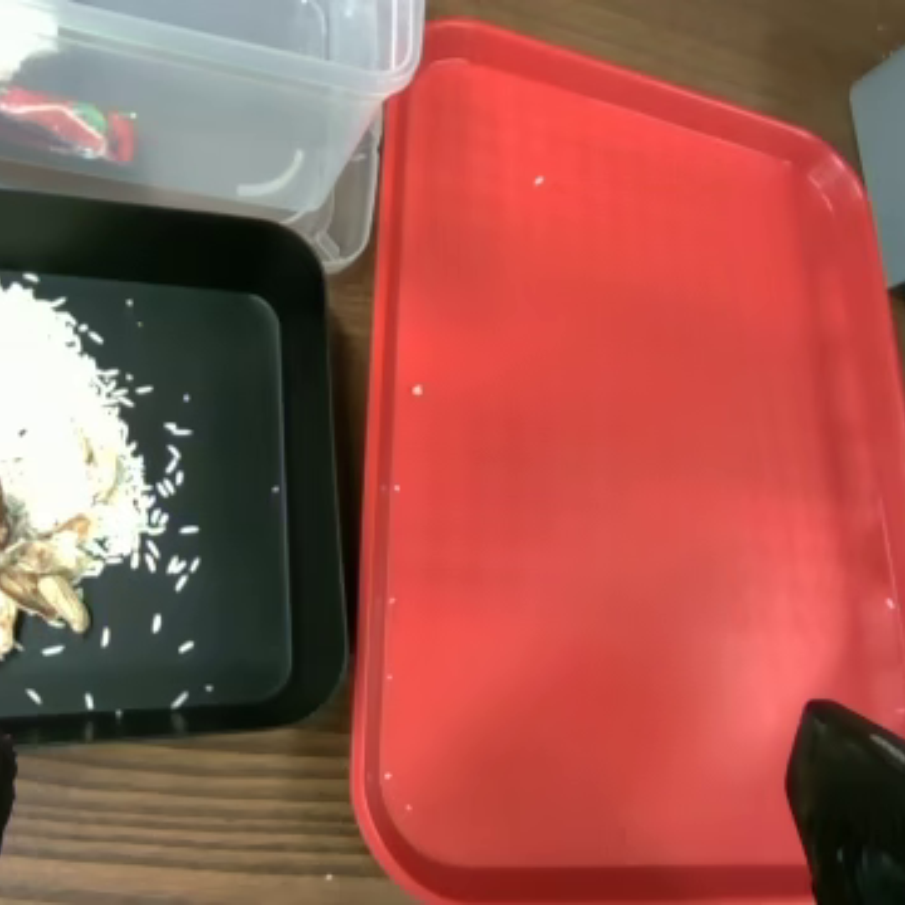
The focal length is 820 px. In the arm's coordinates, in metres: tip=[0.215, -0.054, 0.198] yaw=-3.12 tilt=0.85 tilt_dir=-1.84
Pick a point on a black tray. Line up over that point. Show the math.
Black tray: at (217, 338)
Spot straight below the gripper: (203, 746)
Error right in the picture ≈ -0.010 m
Error up in the picture ≈ 0.157 m
Picture right, in the arm's axes = (cos(yaw), sin(yaw)) = (cos(-3.12), sin(-3.12)) = (-1.000, -0.022)
Picture up, in the arm's axes = (-sin(yaw), cos(yaw)) = (0.022, -1.000)
Move = error right × picture right + error up × picture up = -0.010 × (-1.000, -0.022) + 0.157 × (0.022, -1.000) = (0.013, -0.157) m
New position = tip + move = (0.215, -0.054) + (0.013, -0.157) = (0.228, -0.211) m
Distance to move = √(0.013² + (-0.157)²) = 0.158 m
Already lined up (within 0.02 m)? 0.158 ≥ 0.02, so no
